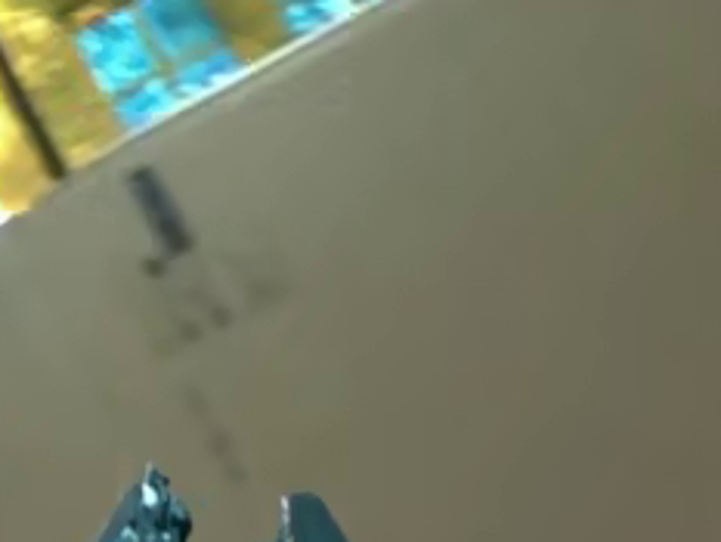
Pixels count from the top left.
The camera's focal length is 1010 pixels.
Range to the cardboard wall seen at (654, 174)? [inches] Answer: 26.9 in
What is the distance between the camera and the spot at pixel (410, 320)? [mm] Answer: 700 mm
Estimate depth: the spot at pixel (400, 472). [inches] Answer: 28.2 in
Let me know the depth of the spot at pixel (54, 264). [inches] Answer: 27.5 in
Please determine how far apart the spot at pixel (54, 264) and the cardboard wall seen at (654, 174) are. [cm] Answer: 41.4 cm
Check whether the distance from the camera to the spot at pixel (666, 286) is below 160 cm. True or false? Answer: True
